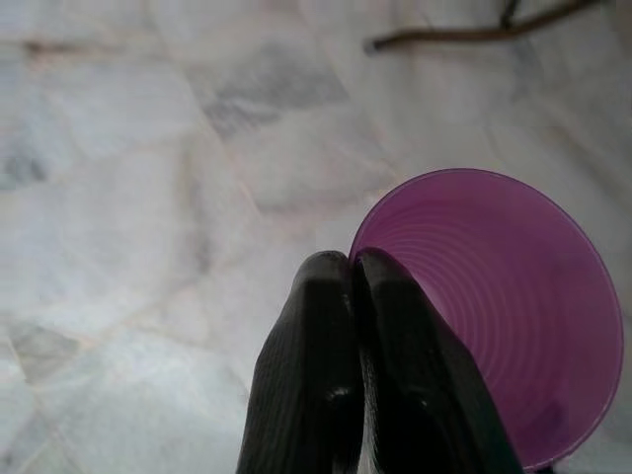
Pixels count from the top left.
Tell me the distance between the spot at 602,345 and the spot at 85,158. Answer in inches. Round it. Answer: 34
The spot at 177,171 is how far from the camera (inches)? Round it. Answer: 30
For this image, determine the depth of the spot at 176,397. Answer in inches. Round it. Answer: 25
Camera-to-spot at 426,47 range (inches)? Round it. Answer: 32
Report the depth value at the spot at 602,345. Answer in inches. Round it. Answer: 4
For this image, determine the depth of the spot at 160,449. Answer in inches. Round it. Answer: 25
